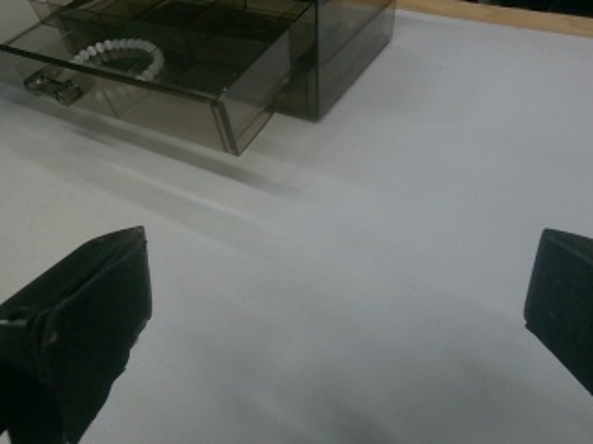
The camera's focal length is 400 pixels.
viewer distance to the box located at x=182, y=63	272 mm.
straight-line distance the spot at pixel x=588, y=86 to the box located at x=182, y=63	272 mm.
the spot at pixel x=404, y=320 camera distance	159 mm.
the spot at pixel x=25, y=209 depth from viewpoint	215 mm.
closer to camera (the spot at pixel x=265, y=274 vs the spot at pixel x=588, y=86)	The spot at pixel x=265, y=274.
